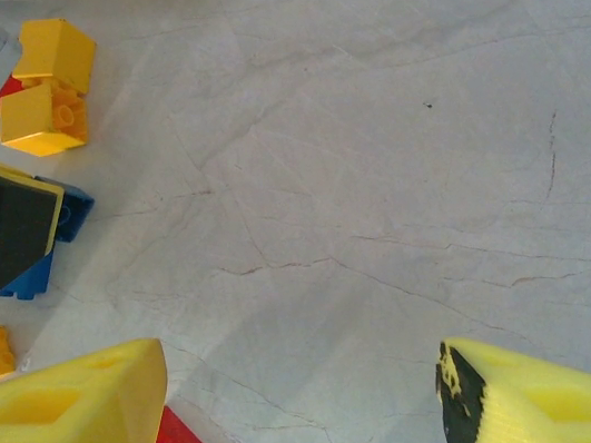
If air were blown at the yellow lego brick located at (57, 50) from the photo's middle outward, which way would the yellow lego brick located at (57, 50) be pushed, right or left?
=> Left
Hit the blue lego located at (32, 283) from its right side, as seen in the image: would it move toward the picture's middle?
=> No
Which vertical edge of the frame is not the closest one to the yellow lego brick located at (57, 50), right or left?
=> Right
Suppose someone pokes the blue lego located at (32, 283) so it slides right in the picture; does it go toward the centre or away from the centre of the frame?
=> Toward the centre
